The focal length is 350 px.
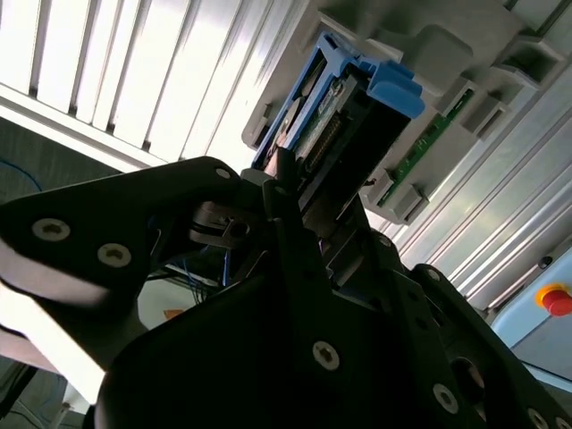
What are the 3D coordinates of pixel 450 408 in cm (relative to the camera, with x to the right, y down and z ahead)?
(3.1, 3.7, 6.6)

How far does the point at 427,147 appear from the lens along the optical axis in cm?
32.8

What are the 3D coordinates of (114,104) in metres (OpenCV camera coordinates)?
(-0.173, -0.110, 0.357)

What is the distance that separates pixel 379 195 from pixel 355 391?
30.7 cm

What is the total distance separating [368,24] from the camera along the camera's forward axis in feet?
0.99

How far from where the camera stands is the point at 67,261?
0.06m

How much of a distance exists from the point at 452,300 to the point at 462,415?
5.0 centimetres

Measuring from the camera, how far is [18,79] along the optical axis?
13.67 inches

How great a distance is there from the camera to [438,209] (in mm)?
398

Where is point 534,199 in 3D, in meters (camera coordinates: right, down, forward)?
(0.275, -0.014, 0.386)

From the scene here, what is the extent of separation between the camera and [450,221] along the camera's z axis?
404 millimetres

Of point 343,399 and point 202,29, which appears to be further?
point 202,29

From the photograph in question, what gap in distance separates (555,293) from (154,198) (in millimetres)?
460

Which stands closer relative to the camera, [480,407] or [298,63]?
[480,407]

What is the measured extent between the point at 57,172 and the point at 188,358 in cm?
154.0

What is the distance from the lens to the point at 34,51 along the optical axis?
1.093 ft

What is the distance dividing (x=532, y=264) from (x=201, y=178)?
1.538 ft

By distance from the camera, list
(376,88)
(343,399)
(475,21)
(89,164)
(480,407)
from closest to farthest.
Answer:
1. (343,399)
2. (480,407)
3. (376,88)
4. (475,21)
5. (89,164)

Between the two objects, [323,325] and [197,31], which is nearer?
[323,325]

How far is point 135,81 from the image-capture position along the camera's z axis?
34.3 centimetres

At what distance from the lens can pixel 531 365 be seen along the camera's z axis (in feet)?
1.55

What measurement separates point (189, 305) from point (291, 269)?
4.842 ft

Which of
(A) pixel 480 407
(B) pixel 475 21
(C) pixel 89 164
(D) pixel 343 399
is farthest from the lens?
(C) pixel 89 164
